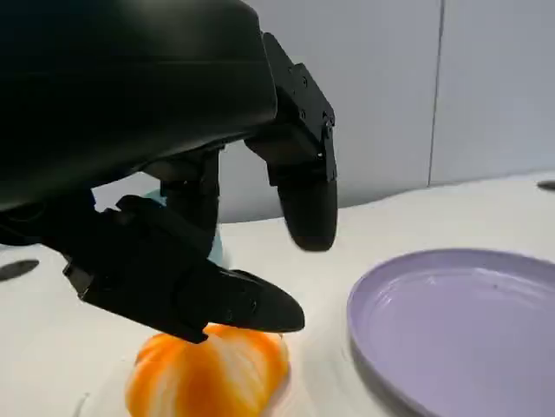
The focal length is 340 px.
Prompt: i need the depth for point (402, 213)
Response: 46.5 cm

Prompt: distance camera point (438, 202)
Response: 48.5 cm

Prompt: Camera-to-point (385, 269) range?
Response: 30.9 cm

